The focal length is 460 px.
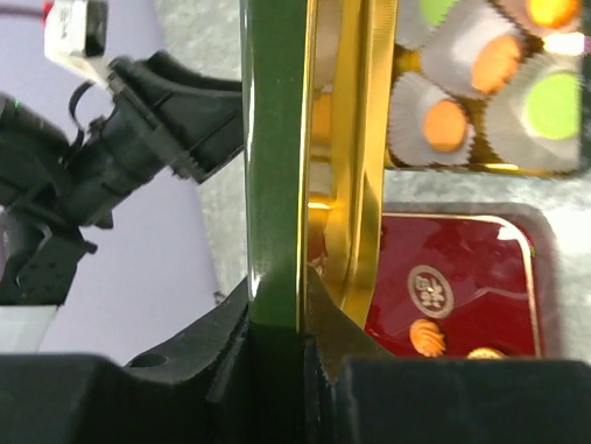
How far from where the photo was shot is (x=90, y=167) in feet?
1.188

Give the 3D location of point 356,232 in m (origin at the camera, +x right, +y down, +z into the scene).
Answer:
(0.023, 0.004, 0.176)

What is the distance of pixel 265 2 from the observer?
0.084m

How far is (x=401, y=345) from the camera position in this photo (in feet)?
1.689

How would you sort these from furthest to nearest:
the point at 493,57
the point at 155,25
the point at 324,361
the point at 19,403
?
the point at 155,25 > the point at 493,57 > the point at 324,361 > the point at 19,403

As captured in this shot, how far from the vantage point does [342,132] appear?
165 mm

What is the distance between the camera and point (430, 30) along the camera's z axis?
0.360m

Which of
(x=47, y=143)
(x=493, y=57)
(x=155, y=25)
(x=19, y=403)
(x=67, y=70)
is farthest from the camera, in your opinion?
(x=155, y=25)

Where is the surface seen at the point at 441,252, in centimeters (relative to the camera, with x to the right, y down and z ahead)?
(13.9, 2.9, 43.4)

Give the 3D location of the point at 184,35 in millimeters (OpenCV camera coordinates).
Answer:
(-192, -324, 793)

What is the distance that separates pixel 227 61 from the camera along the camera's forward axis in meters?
0.688

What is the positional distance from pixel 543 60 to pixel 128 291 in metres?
0.795

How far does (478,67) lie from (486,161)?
7.0 centimetres

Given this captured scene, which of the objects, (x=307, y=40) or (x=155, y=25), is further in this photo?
(x=155, y=25)

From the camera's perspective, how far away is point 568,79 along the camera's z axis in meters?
0.289

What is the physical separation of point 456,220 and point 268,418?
1.142ft

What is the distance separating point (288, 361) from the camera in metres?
0.097

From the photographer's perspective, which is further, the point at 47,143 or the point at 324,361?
the point at 47,143

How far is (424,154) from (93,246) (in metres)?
0.301

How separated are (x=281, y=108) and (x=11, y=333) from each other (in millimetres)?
403

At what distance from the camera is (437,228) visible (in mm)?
430

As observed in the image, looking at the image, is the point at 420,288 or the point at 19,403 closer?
the point at 19,403

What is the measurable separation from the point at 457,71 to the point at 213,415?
13.72 inches
